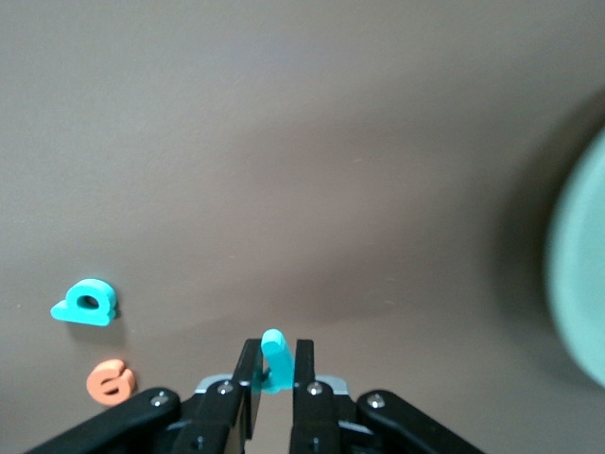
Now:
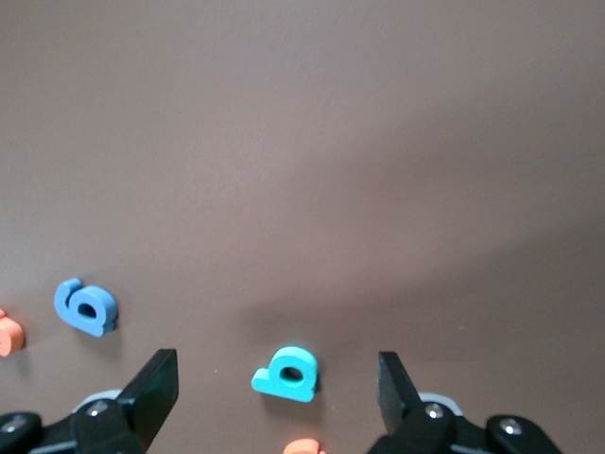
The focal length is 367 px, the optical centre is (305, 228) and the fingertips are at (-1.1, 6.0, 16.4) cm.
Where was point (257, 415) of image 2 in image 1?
[63, 342]
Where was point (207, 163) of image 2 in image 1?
out of view
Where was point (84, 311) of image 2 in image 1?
out of view
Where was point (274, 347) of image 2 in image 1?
[74, 280]
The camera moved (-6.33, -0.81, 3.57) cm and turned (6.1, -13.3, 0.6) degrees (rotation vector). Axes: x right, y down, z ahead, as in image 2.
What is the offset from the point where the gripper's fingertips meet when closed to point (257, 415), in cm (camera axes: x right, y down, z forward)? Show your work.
In image 1: (63, 342)
Lens distortion: small
Without the rotation = (63, 342) rotated by (-6.1, 13.3, -0.6) degrees = (166, 373)
Shift in x = 166 - 257 = -91 px
Pixels from centre = 166 - 305 = -139 px
Depth = (focal length × move right - pixels from centre × move ahead) / shift = (367 × (-6.33) - (-139) × 3.57) / (-91) = (-2323.11 - (-496.23)) / (-91) = -1826.88 / (-91) = 20.1 cm
Right of the camera = (x - centre x) × depth / focal length = (257 - 305) × 20.1 / 367 = -2.6 cm
Down from the camera = (y - centre y) × depth / focal length = (415 - 228) × 20.1 / 367 = 10.2 cm
Offset = (right, down, depth) - fingertips = (-2.6, 10.2, 20.1) - (-1.1, 6.0, 16.4) = (-1.5, 4.2, 3.7) cm
Between the fingers? no
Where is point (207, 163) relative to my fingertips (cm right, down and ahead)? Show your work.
In image 1: out of view, so can't triangulate
Depth ≈ 17.8 cm
Right of the camera = (x - centre x) × depth / focal length = (207 - 305) × 17.8 / 367 = -4.8 cm
Down from the camera = (y - centre y) × depth / focal length = (163 - 228) × 17.8 / 367 = -3.2 cm
Offset = (right, down, depth) - fingertips = (-4.8, -3.2, 17.8) - (-1.1, 6.0, 16.4) = (-3.7, -9.2, 1.4) cm
Between the fingers? no
